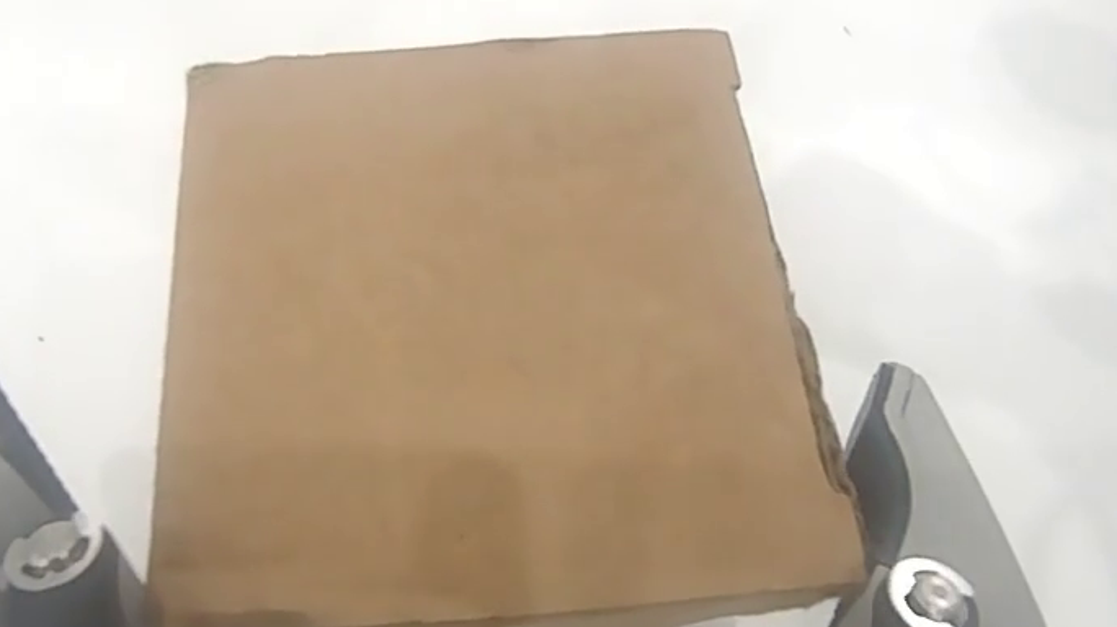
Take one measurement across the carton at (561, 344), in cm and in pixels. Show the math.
Actual size ≈ 8.0 cm
Opposite edges: (164, 375), (803, 326)
Size in the image = √((803 - 164)² + (375 - 326)²) = 641 px
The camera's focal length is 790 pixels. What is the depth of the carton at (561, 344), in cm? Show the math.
Distance = focal length × actual size / size in the image = 790 × 8.0 / 641 = 9.9 cm
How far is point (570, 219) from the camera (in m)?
0.10
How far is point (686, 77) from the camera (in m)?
0.11
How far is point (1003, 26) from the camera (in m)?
0.24
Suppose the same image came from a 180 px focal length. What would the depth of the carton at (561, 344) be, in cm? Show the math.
Distance = focal length × actual size / size in the image = 180 × 8.0 / 641 = 2.2 cm
